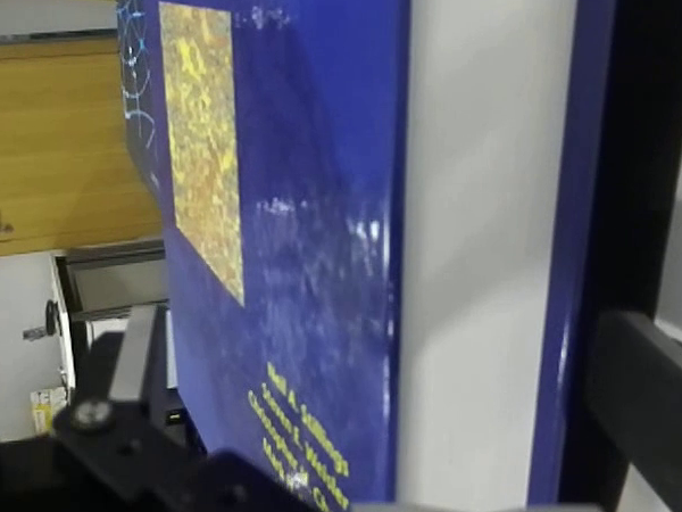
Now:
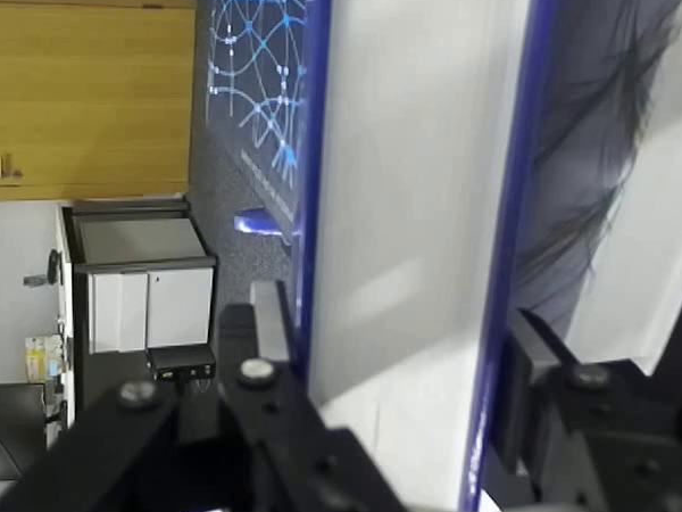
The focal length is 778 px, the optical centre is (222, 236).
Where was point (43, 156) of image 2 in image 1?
[33, 208]
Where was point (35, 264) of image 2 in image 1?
[33, 317]
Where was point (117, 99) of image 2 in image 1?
[101, 145]
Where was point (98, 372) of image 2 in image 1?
hidden
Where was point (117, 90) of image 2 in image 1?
[100, 136]
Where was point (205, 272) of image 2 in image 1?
hidden
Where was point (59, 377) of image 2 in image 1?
hidden
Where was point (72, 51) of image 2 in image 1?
[52, 102]
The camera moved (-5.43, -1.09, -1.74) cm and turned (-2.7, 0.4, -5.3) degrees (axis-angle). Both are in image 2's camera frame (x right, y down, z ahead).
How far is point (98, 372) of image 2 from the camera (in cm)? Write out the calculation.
Same point in image 1: hidden, so can't triangulate
Depth ≈ 381.9 cm
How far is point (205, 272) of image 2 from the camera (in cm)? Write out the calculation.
Same point in image 1: hidden, so can't triangulate
Depth ≈ 371.1 cm
